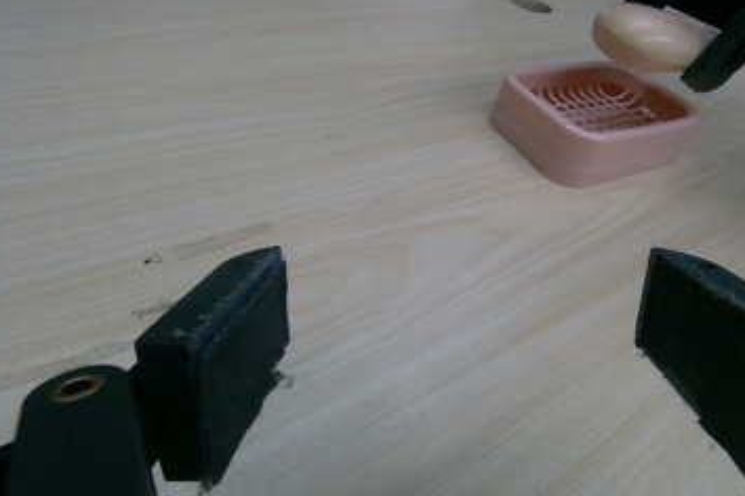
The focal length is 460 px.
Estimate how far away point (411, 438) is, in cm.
15.3
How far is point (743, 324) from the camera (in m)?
0.074
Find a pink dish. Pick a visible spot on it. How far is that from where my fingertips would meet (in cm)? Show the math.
Where the fingertips would meet: at (462, 274), depth ≈ 11.4 cm
Pink dish: at (567, 120), depth ≈ 25.7 cm
Ahead = object depth - fingertip depth = 25.7 - 11.4 = 14.3 cm
Right of the fingertips ≈ 7.1 cm
Down from the fingertips ≈ -7.7 cm
Total distance = sqrt(ahead^2 + right^2 + down^2) = sqrt(14.3^2 + 7.1^2 + (-7.7)^2) = 17.7 cm
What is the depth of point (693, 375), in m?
0.085
